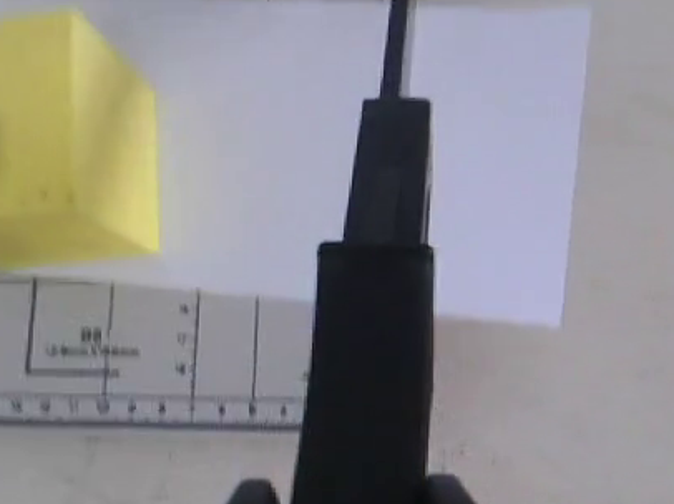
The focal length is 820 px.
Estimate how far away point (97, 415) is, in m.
0.260
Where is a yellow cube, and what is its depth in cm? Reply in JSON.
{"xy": [14, 143], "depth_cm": 21.1}
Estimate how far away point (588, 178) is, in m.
0.280
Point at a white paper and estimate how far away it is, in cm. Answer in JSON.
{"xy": [268, 125], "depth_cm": 26.4}
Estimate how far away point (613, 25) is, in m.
0.286
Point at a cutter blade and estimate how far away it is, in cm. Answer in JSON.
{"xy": [366, 358], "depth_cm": 10.3}
